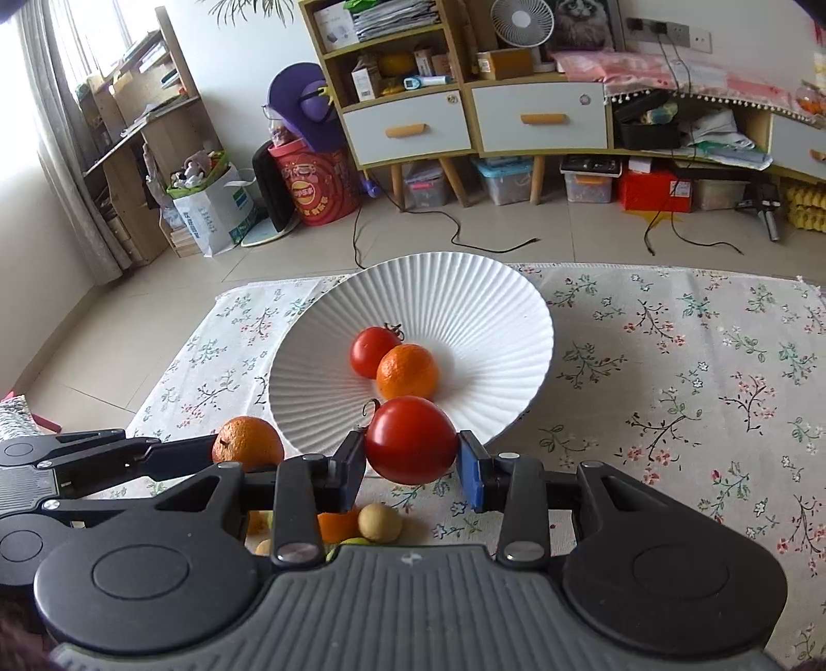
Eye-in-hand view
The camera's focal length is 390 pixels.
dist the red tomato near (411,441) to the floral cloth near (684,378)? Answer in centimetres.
22.4 centimetres
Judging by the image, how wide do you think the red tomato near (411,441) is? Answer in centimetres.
3.2 centimetres
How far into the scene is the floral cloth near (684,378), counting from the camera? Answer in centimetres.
22.8 centimetres
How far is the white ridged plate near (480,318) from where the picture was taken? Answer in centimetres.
29.0 centimetres
